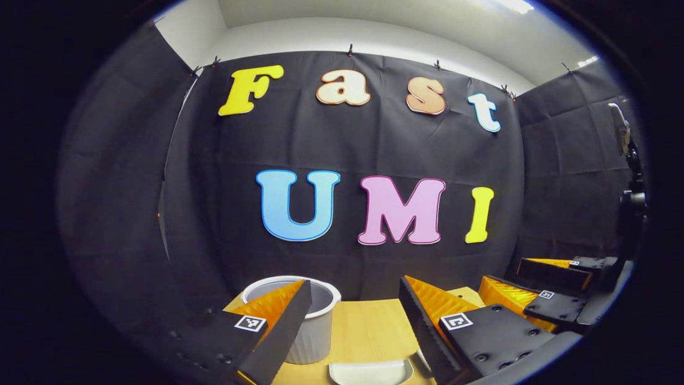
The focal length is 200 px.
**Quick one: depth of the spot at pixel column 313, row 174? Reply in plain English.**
743 millimeters.

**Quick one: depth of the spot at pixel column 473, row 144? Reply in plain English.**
760 millimeters.

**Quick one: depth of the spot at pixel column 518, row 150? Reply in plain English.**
733 millimeters.

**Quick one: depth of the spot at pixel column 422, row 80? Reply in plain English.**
758 millimeters.

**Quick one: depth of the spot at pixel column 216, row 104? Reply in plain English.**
740 millimeters.

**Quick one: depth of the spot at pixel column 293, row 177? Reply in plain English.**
740 millimeters.

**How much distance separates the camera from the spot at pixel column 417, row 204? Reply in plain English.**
Roughly 744 millimeters.

